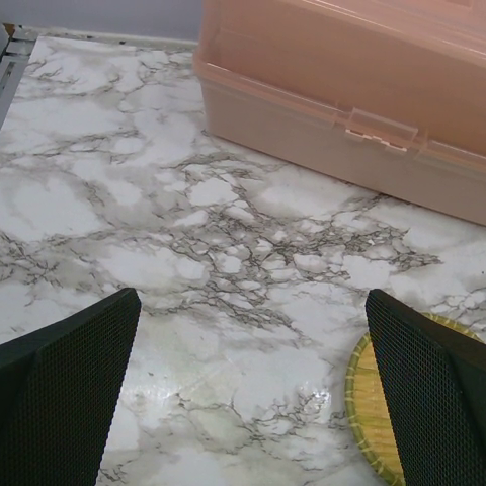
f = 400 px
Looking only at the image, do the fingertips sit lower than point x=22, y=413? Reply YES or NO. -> NO.
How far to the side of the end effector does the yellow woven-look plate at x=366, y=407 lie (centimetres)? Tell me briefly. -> 9.9 centimeters right.
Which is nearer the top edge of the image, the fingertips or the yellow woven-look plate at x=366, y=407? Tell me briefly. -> The fingertips are closer to the top edge than the yellow woven-look plate at x=366, y=407.
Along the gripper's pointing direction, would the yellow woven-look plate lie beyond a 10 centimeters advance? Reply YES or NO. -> NO
